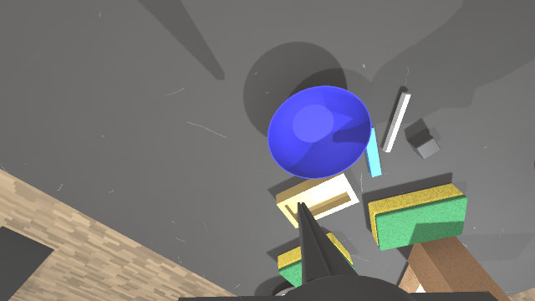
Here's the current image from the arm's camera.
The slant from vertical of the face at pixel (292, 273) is 90 degrees.
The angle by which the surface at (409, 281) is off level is 90 degrees.
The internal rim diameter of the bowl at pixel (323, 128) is 95 millimetres.
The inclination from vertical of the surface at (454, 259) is 0 degrees.
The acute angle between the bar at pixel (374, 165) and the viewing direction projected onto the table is 20 degrees.
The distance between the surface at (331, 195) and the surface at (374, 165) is 62 millimetres.
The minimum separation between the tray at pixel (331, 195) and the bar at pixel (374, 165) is 27 millimetres.
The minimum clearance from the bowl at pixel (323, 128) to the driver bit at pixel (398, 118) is 43 millimetres.
